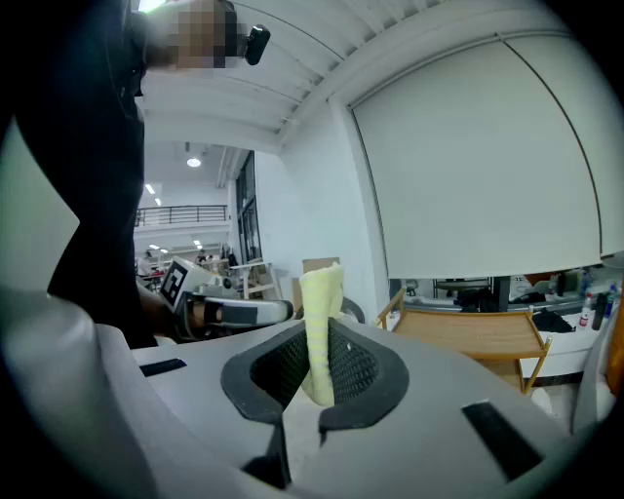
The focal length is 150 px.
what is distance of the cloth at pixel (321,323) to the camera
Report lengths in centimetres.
That's 9.1cm.

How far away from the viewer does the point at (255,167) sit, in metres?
I'd estimate 2.883m.

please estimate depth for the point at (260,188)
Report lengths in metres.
Roughly 2.687m from the viewpoint.

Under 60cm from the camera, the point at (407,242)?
No

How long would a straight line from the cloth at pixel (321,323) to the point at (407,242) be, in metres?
Roughly 1.175m.

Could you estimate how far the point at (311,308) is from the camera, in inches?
I'd say 3.7in.

